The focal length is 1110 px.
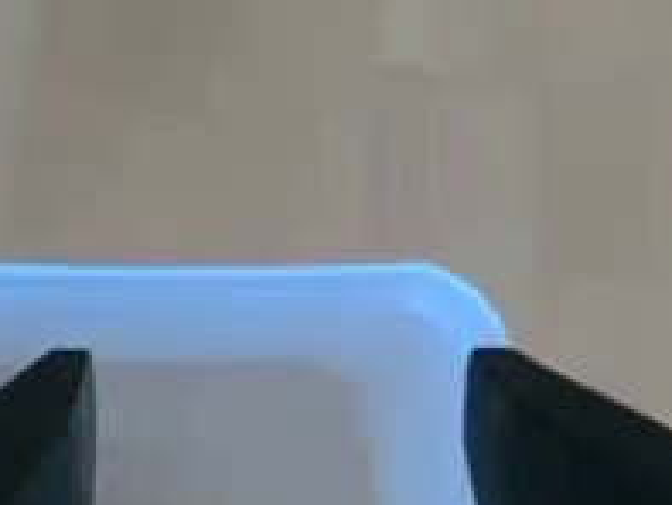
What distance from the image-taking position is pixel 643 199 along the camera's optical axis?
0.32m

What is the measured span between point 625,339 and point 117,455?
14.0 centimetres

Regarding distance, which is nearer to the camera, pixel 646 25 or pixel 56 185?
pixel 56 185

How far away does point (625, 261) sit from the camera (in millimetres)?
315

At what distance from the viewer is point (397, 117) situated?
1.012 feet

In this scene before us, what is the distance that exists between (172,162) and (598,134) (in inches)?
4.86

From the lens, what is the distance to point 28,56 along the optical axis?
28.4 centimetres

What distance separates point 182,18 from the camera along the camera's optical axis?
0.982 feet

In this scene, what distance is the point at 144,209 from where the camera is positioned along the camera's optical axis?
0.28 meters

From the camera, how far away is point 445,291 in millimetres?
229

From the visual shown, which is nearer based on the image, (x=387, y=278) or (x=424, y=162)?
(x=387, y=278)

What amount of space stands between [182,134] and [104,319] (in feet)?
0.26

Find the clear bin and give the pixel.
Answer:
(162, 319)

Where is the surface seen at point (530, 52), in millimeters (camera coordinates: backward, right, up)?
(-327, 55, 58)

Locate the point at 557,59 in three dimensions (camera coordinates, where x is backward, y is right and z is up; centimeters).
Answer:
(-32.8, 6.3, 5.6)

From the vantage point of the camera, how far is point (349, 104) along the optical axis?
305 millimetres

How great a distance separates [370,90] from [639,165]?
3.16 inches
